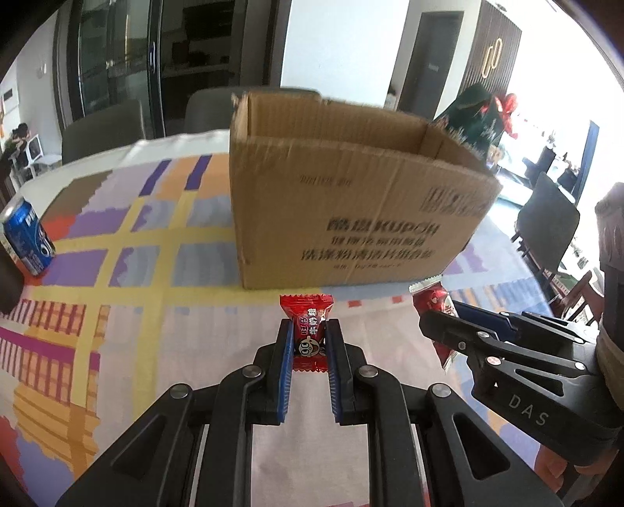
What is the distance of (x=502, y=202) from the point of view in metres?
2.28

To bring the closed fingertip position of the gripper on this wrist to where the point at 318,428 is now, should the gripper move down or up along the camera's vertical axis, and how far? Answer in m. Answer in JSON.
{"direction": "down", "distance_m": 0.093}

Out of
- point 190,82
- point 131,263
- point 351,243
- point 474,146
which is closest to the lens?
point 351,243

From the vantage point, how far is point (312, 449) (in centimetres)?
14.6

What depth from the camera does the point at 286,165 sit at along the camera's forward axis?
129 millimetres

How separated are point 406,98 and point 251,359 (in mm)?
3786

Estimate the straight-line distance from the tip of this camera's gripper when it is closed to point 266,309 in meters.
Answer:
0.10

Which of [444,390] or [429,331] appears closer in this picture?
[444,390]

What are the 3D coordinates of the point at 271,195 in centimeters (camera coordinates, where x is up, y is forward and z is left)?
(4.4, 14.5, 2.4)

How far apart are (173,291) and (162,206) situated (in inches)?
6.26

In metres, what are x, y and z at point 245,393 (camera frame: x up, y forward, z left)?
(-0.041, 0.067, 0.020)

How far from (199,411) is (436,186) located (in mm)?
191

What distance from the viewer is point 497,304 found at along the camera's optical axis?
0.865ft

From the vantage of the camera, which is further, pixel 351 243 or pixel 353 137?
pixel 353 137

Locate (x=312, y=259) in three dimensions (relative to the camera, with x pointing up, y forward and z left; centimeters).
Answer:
(0.5, 20.3, -0.3)

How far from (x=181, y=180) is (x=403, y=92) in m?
3.57

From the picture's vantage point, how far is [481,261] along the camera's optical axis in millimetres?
315

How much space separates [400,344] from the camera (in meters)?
0.21

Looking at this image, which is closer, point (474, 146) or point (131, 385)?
point (131, 385)

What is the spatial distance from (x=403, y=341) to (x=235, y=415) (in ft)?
0.66

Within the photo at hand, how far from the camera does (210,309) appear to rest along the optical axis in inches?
8.36

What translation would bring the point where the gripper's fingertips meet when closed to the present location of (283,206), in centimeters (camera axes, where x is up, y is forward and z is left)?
(7.3, 2.3, 1.7)

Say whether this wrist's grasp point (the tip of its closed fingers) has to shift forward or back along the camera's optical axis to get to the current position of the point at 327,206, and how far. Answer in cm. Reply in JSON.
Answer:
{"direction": "forward", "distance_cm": 2.8}

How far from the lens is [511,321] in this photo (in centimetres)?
11.7

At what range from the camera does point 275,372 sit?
7.9 cm

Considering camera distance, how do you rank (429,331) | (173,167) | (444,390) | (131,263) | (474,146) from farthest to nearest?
(173,167) → (474,146) → (131,263) → (429,331) → (444,390)

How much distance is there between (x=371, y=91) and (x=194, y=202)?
1.28 metres
